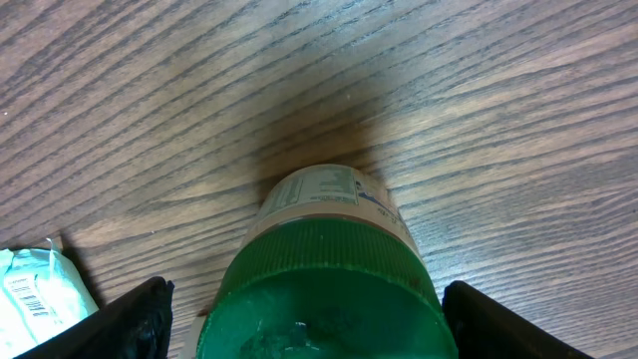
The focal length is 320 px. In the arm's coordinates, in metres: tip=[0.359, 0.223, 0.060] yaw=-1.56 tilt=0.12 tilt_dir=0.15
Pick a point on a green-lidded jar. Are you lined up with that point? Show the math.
Green-lidded jar: pixel (326, 295)
Going straight down, the gripper lands at: (319, 208)
Offset right in the picture ≈ 0.003 m
Offset up in the picture ≈ 0.017 m, after correcting for the viewing angle (in raw pixels, the point is below the landing spot)
Picture right, in the arm's axes = (cos(yaw), sin(yaw)) = (cos(-1.56), sin(-1.56)) = (0.011, -1.000)
Picture up, in the arm's axes = (-sin(yaw), cos(yaw)) = (1.000, 0.011)
Move = offset right × picture right + offset up × picture up = 0.003 × (0.011, -1.000) + 0.017 × (1.000, 0.011) = (0.017, -0.003) m
Goal = tip + move = (0.359, 0.223) + (0.017, -0.003) = (0.376, 0.220) m
Distance to move = √(0.017² + (-0.003)²) = 0.017 m
Lined up (within 0.02 m)? 0.017 < 0.02, so yes
